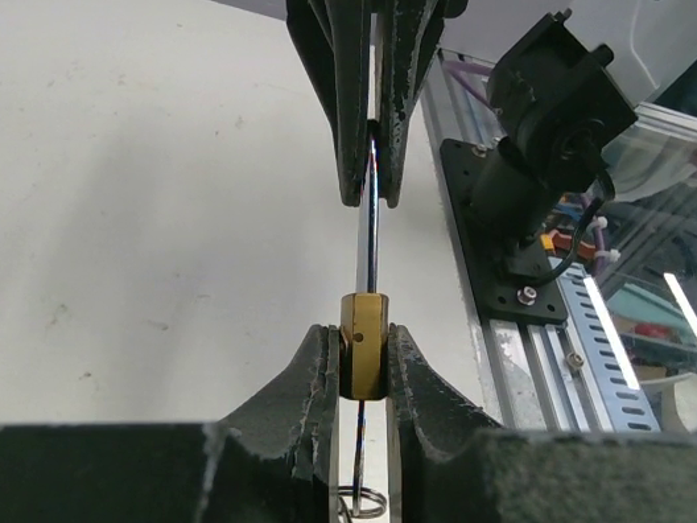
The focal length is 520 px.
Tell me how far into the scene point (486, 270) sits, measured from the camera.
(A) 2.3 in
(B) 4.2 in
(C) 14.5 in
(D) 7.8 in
(C)
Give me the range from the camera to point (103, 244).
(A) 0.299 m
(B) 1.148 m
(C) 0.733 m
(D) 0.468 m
(A)
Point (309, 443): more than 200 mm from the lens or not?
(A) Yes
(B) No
(B)
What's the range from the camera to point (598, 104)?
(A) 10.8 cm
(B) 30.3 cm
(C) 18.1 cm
(B)
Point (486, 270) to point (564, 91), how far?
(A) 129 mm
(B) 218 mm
(A)
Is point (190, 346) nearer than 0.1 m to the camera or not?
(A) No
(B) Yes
(A)
